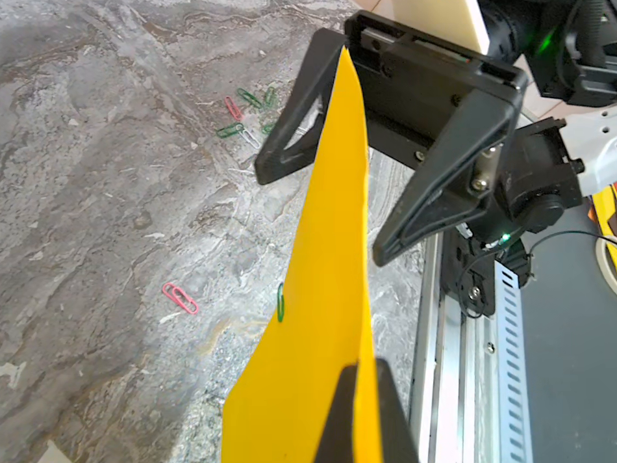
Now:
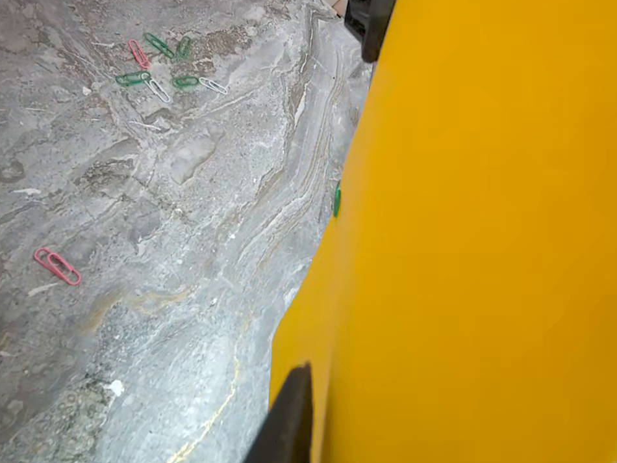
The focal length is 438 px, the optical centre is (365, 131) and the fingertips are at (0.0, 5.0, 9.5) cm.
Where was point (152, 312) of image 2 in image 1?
[254, 337]
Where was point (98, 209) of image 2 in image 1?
[208, 247]
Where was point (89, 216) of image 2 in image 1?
[201, 254]
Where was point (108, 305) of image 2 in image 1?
[219, 331]
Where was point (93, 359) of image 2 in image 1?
[211, 378]
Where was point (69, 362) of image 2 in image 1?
[192, 380]
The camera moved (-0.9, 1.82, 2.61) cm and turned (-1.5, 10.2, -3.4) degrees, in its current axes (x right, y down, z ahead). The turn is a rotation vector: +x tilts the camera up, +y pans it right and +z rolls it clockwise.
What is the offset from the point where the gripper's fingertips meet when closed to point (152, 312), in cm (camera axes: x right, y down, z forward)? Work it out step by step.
Same point in image 1: (254, 337)
Lens distortion: small, but non-square pixels can throw off triangulation
Depth ≈ 27.1 cm
Right of the camera ≈ -13.2 cm
Down from the camera ≈ 10.5 cm
From the fingertips = (right, down, depth) - fingertips = (-13.2, 10.5, 27.1) - (0.0, 5.0, 9.5) = (-13.2, 5.5, 17.6) cm
Would the fingertips close on that exact spot? no
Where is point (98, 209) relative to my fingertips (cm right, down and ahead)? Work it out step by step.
Same point in image 1: (208, 247)
Lens distortion: small, but non-square pixels can throw off triangulation
Depth ≈ 27.6 cm
Right of the camera ≈ -16.8 cm
Down from the camera ≈ 4.6 cm
From the fingertips = (right, down, depth) - fingertips = (-16.8, 4.6, 27.6) - (0.0, 5.0, 9.5) = (-16.8, -0.4, 18.1) cm
Would the fingertips close on that exact spot? no
